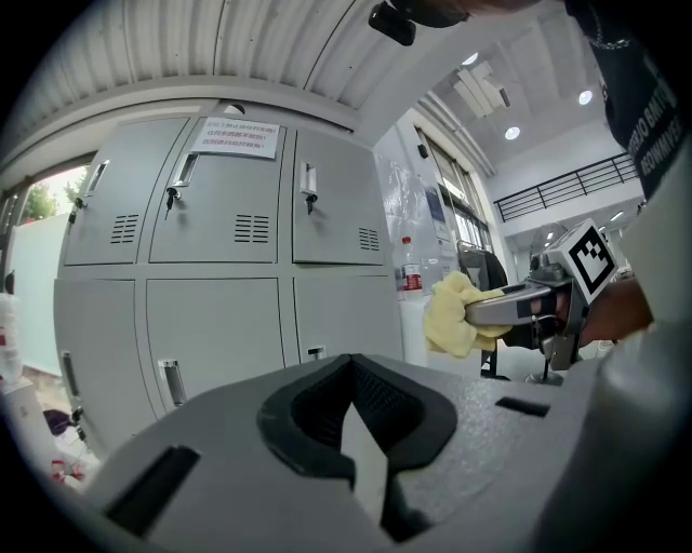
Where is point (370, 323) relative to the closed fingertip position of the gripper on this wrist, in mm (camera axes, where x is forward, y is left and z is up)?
(294, -53, -71)

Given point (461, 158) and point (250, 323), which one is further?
point (461, 158)

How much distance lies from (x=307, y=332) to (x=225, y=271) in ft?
0.67

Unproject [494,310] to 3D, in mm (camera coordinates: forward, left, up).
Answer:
(144, -166, -40)

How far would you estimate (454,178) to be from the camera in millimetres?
3269

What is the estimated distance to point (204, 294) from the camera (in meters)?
0.24

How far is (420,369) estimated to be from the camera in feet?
0.25

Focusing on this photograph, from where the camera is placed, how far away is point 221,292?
0.26 metres

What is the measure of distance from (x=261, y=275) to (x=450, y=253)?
182.0 cm

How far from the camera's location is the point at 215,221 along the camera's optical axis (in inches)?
10.56

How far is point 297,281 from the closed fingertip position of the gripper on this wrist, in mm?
253

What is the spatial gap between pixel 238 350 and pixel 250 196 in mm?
320

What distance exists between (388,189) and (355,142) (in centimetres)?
94.6

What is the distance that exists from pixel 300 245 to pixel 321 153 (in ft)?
1.01

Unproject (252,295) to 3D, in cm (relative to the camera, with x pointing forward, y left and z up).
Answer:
(28.6, 18.0, -4.0)

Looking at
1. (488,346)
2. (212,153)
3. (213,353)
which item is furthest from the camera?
(212,153)

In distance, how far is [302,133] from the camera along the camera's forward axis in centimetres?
39.6

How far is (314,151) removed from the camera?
15.94 inches

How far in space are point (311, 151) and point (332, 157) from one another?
0.215 ft

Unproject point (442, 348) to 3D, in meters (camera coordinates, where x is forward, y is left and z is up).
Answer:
(0.162, -0.110, -0.084)

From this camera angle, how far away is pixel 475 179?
4.02 meters

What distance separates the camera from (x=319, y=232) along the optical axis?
1.205 feet

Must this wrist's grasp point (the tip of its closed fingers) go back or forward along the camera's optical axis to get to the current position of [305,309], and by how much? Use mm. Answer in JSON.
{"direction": "forward", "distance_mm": 223}

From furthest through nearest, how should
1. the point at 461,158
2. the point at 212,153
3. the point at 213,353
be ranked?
the point at 461,158 > the point at 212,153 > the point at 213,353

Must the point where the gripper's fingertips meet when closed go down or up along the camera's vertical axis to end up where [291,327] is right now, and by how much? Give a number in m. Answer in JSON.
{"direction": "down", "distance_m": 0.054}

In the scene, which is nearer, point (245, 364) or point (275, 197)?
point (245, 364)
